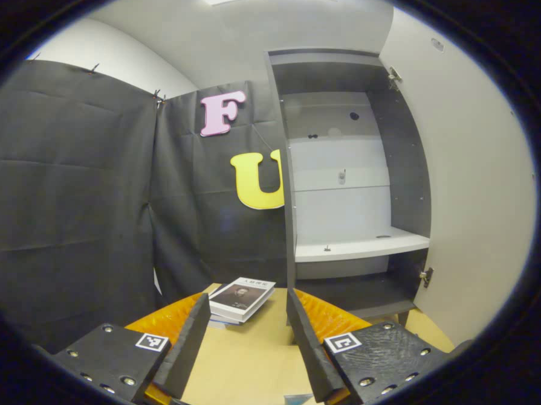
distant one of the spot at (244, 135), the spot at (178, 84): spot at (178, 84)
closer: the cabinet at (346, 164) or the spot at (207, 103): cabinet at (346, 164)
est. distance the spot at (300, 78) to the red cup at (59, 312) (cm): not in view
